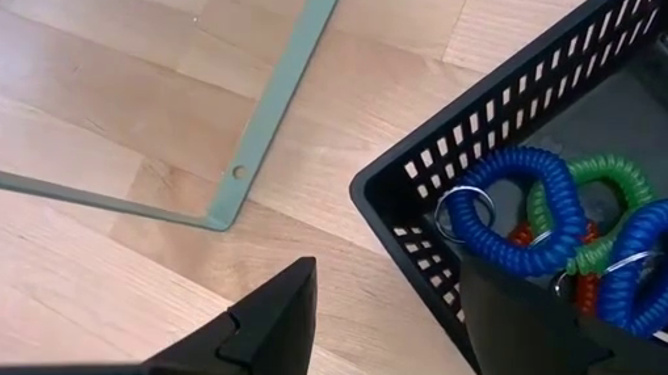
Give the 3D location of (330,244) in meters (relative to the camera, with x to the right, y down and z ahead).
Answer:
(-0.002, 0.026, 0.195)

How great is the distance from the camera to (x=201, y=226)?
0.21 meters

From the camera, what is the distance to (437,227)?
180 mm

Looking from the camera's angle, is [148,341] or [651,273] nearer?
[651,273]

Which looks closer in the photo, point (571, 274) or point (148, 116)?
point (571, 274)

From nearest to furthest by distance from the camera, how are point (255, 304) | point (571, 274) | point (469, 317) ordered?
1. point (255, 304)
2. point (469, 317)
3. point (571, 274)

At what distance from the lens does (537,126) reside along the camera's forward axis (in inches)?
6.97

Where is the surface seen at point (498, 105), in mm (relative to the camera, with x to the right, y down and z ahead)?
(57, -29, 147)

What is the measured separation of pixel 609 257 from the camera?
14.1 cm

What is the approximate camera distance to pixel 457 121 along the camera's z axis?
0.14m

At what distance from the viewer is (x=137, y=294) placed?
8.48 inches

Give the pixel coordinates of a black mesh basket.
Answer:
(645,108)

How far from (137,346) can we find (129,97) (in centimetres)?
13.2

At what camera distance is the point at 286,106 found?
214mm

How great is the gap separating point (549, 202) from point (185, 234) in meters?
0.17

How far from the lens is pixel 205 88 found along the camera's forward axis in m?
0.23

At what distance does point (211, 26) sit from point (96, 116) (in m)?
0.08

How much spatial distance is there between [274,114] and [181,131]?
52 millimetres
